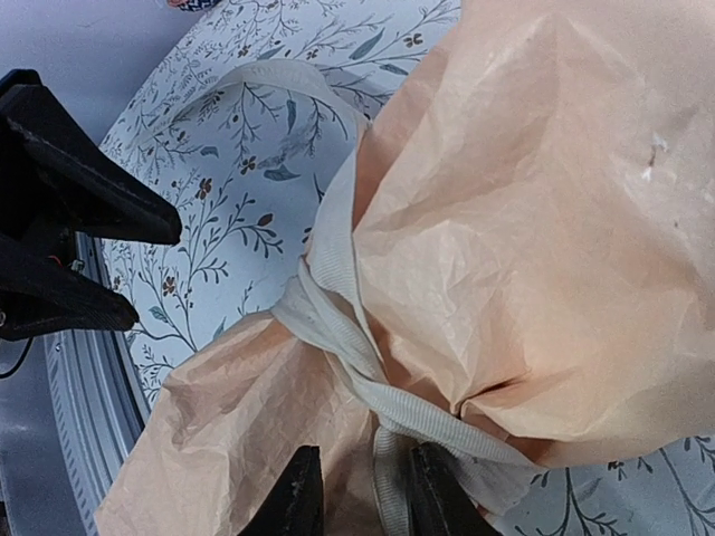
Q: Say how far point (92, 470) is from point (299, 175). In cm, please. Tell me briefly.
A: It comes to 30.2 centimeters.
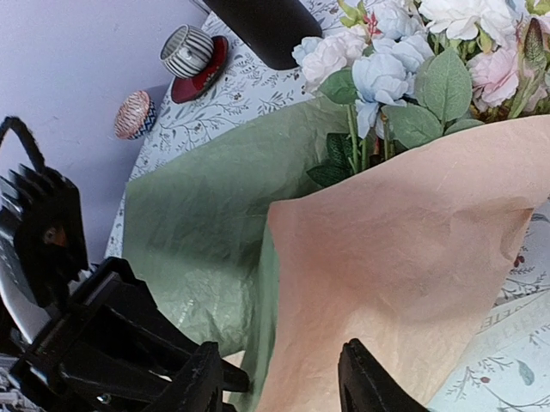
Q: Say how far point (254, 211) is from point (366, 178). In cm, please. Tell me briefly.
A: It comes to 13.0 centimeters.
